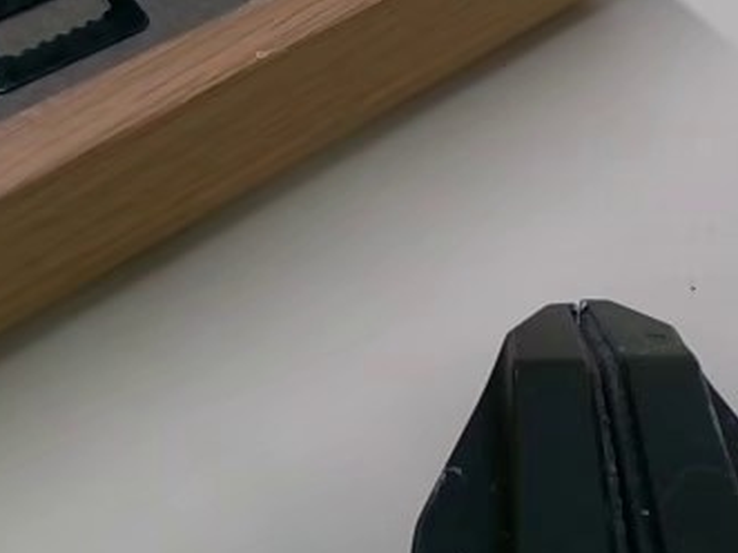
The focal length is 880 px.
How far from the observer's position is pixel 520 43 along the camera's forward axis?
14.2cm

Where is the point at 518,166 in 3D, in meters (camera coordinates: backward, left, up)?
(-0.130, -0.022, 0.017)

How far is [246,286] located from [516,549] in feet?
0.23

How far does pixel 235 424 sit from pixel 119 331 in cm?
2.1

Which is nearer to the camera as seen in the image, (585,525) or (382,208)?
(585,525)

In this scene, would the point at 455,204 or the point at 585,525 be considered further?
the point at 455,204

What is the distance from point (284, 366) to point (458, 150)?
42 mm

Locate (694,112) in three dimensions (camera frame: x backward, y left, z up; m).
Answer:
(-0.133, -0.051, 0.026)

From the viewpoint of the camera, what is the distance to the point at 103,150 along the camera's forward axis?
0.352 ft

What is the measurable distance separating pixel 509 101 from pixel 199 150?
0.161 feet

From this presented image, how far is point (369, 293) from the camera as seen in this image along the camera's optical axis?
0.397 ft

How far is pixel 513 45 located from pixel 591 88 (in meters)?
0.01

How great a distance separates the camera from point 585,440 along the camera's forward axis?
6.6cm

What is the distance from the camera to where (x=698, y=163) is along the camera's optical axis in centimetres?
12.8

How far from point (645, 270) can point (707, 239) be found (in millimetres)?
11

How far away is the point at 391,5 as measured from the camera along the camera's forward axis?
4.60 inches

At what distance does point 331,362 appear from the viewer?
116mm

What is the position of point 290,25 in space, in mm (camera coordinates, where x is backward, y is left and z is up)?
(-114, 10, 32)

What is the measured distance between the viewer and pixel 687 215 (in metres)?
0.12

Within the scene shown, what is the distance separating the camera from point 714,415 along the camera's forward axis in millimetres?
67

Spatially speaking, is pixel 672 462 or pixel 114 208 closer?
pixel 672 462
